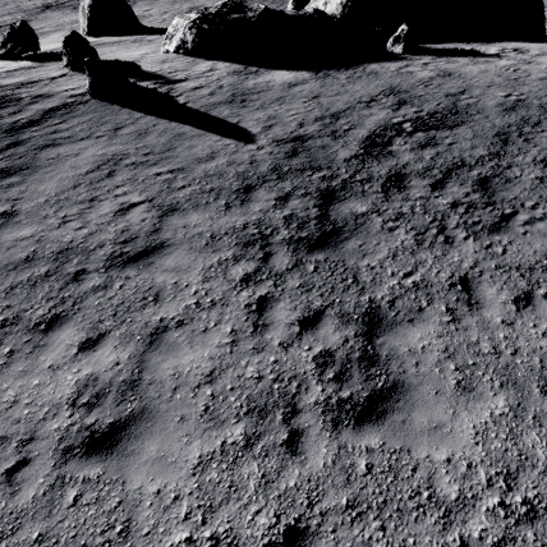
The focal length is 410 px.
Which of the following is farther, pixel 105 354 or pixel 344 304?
pixel 344 304

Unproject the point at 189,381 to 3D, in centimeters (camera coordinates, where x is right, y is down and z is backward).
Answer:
(-143, 184, -691)

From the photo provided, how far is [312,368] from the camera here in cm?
704

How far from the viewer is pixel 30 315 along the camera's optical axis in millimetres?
7990

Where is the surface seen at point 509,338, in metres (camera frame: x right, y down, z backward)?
(4.17, 1.15, -7.41)

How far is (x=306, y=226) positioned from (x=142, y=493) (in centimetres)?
648

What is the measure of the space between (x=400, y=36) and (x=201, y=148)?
45.6 ft

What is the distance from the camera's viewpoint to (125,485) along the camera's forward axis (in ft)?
18.8

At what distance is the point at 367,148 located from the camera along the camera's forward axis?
1249 centimetres

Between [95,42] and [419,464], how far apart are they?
3611 centimetres

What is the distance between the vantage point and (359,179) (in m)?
11.3

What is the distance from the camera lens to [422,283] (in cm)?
843

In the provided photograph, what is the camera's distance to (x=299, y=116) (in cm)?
1415

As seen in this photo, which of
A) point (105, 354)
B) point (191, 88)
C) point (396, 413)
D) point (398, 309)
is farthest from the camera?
point (191, 88)

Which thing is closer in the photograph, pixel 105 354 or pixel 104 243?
pixel 105 354

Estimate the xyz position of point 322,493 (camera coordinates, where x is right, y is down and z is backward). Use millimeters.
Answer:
(664, 3012, -5589)

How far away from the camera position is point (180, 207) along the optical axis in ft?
34.3

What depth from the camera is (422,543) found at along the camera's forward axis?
16.9 ft

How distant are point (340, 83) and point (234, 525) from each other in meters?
15.9

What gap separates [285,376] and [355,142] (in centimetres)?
857

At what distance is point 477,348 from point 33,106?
658 inches

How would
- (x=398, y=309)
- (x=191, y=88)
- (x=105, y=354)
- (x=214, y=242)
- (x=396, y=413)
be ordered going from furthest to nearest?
(x=191, y=88)
(x=214, y=242)
(x=398, y=309)
(x=105, y=354)
(x=396, y=413)

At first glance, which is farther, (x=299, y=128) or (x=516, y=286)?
(x=299, y=128)
